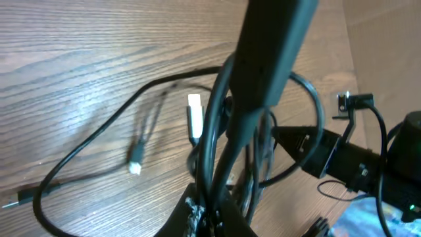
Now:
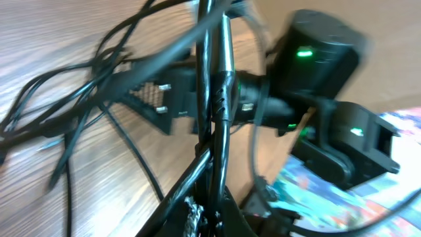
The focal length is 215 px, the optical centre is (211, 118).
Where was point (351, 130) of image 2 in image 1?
out of view
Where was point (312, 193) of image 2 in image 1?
out of view
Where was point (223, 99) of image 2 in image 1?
moved
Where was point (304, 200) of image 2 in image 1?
out of view
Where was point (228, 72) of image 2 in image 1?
moved
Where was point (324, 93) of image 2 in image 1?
moved
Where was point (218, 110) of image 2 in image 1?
moved
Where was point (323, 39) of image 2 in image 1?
out of view
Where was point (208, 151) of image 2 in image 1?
moved
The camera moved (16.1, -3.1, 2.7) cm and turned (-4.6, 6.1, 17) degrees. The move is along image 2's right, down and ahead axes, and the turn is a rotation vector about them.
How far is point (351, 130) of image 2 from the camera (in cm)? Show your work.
Same point in image 1: out of view, so can't triangulate
Estimated depth ≈ 20.0 cm
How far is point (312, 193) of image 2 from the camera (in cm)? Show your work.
Same point in image 1: out of view, so can't triangulate
Estimated depth ≈ 109.9 cm
